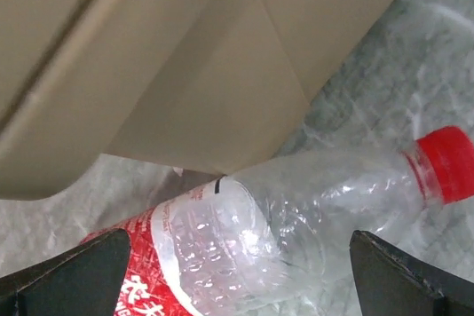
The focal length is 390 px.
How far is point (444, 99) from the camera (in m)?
0.198
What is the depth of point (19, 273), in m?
0.099
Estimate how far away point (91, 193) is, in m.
0.257
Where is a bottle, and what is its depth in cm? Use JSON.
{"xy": [238, 245], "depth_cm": 15.3}
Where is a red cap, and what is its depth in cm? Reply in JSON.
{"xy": [447, 147], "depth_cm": 15.9}
